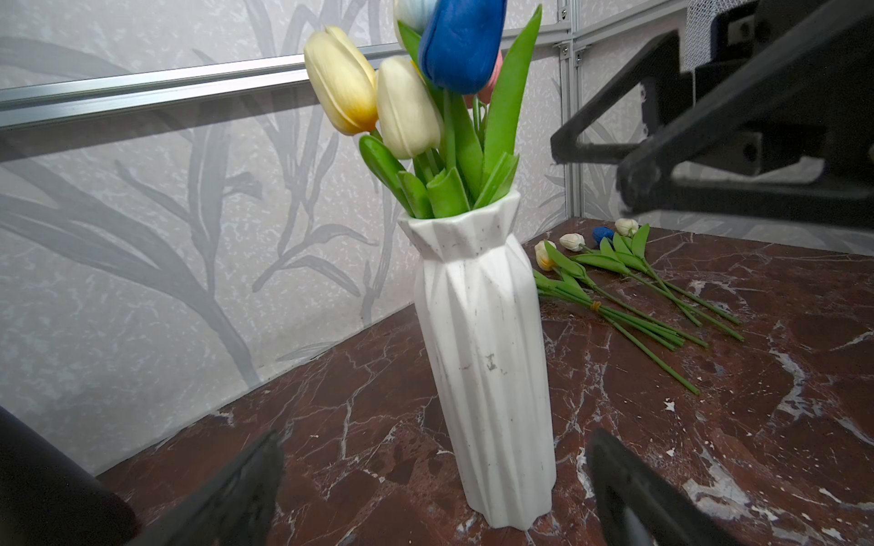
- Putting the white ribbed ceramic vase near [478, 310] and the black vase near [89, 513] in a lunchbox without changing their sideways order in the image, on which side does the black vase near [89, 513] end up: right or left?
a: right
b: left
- b
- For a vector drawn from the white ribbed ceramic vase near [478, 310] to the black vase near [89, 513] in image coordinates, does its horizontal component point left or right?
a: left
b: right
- a
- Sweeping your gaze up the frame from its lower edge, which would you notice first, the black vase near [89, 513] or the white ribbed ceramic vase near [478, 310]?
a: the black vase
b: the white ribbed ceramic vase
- a
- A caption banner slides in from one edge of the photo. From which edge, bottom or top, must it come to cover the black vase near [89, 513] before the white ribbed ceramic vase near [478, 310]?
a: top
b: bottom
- b
